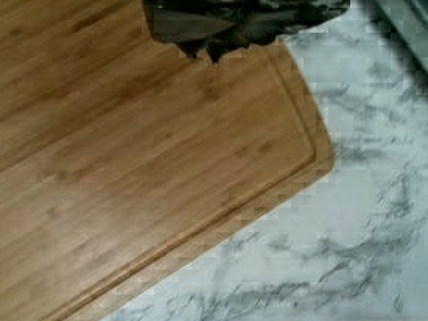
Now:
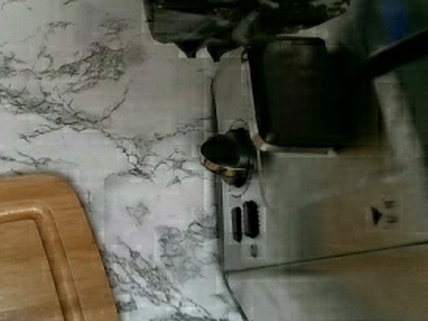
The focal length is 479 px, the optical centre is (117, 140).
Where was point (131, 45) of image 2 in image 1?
out of view
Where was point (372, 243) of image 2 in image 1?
out of view
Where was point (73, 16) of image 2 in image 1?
out of view
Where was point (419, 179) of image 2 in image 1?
out of view
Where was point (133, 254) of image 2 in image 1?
out of view
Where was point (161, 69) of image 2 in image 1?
out of view
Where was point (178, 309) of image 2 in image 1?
out of view
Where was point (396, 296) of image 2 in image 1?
out of view
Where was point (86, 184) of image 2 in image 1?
out of view
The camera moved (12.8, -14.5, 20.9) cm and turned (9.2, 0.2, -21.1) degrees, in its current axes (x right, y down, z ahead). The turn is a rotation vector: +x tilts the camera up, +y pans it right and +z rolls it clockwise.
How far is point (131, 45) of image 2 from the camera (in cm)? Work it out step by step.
Match in image 1: out of view, so can't triangulate
Estimated depth ≈ 30.7 cm
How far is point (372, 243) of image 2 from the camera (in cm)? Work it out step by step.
Match in image 1: out of view, so can't triangulate
Estimated depth ≈ 13.9 cm
